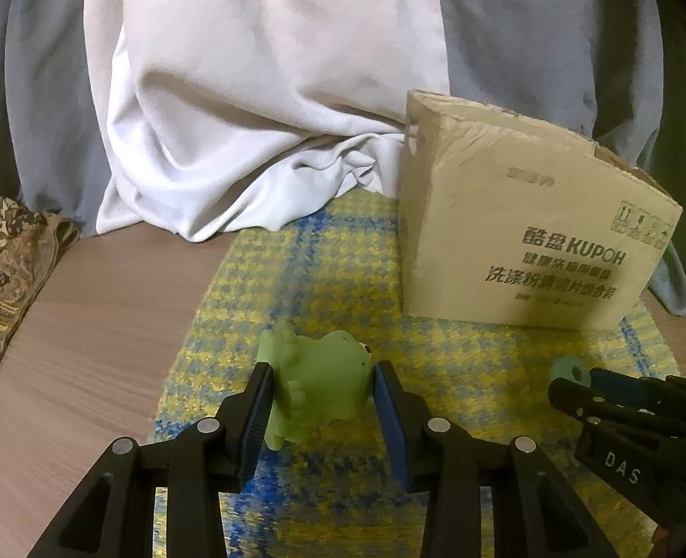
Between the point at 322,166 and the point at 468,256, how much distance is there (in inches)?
9.69

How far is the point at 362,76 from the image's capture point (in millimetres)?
275

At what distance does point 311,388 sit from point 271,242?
225 mm

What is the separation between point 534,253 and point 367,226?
19.3 centimetres

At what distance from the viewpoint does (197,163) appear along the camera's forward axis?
0.279m

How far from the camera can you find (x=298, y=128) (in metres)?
0.316

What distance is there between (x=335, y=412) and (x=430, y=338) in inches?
4.85

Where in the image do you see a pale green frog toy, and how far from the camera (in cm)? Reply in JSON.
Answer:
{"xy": [321, 382], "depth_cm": 10.6}

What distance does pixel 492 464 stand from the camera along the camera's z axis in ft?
0.200

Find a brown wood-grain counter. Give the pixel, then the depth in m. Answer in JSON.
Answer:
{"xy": [84, 333], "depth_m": 0.207}

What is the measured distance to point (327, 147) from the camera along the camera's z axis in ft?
1.193

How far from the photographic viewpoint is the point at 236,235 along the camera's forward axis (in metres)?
0.322

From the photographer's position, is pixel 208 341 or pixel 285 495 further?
pixel 208 341

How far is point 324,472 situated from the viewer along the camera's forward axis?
13.9 cm

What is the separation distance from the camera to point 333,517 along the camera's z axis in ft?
0.391

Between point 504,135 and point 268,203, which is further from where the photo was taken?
point 268,203

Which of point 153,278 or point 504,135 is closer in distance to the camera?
point 504,135

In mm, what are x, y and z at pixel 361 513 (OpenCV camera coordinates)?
(12, 122, 121)

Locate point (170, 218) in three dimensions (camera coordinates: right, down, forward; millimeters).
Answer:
(-185, -68, 281)
